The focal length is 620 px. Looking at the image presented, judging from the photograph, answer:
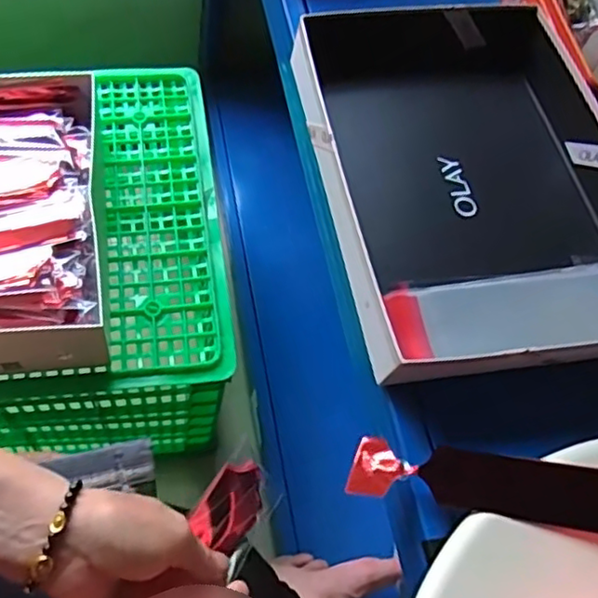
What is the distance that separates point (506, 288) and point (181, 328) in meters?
0.352

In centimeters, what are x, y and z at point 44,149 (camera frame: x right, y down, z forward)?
(-27.5, -16.1, 62.9)

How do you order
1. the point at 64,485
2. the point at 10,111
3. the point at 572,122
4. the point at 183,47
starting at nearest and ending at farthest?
the point at 64,485 < the point at 572,122 < the point at 10,111 < the point at 183,47

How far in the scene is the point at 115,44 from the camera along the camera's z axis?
124.7 centimetres

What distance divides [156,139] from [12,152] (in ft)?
0.681

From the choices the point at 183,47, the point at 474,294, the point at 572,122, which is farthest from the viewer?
the point at 183,47

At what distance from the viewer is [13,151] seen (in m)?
0.627

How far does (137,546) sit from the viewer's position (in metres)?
0.325

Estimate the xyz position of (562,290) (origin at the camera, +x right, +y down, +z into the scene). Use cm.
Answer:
(18.8, -0.8, 48.7)

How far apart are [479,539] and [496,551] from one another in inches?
0.40

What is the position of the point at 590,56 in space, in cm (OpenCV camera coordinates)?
(23.6, -20.2, 54.3)

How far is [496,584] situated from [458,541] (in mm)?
28

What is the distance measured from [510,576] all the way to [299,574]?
48.1 centimetres

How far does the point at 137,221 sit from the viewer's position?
0.737 metres

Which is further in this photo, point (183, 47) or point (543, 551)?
point (183, 47)

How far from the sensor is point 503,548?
1.280 ft

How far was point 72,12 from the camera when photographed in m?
1.152

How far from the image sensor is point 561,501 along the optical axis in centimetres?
40.2

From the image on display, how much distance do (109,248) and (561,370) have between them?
48.7 centimetres

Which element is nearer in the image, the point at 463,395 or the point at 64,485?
the point at 64,485

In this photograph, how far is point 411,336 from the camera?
1.463 ft

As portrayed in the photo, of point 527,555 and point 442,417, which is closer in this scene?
point 527,555

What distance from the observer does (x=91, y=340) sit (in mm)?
584
